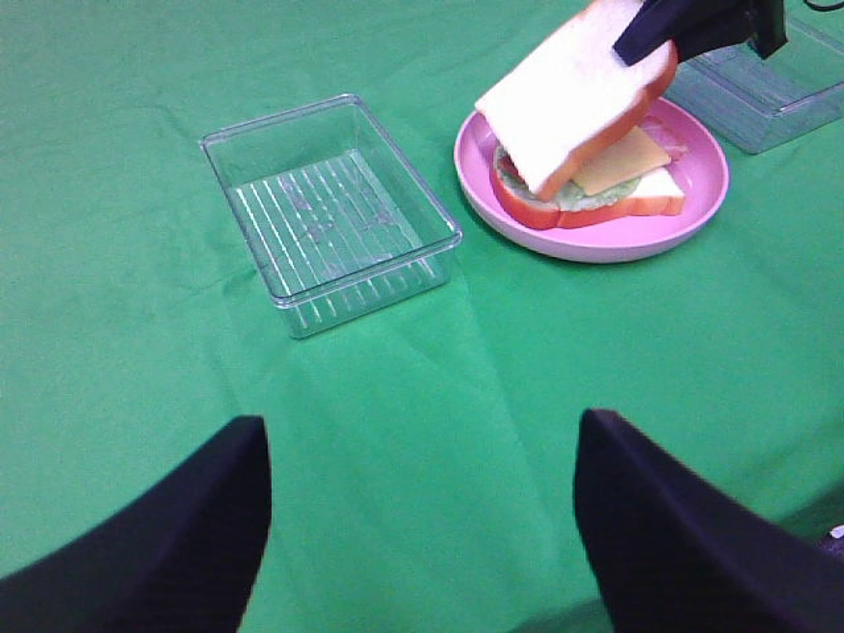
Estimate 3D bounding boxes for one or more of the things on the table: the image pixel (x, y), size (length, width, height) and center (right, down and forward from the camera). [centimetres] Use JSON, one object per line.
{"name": "clear plastic basket", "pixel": [338, 226], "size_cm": [19.0, 13.0, 4.7], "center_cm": [-7.1, -8.2, 48.6]}

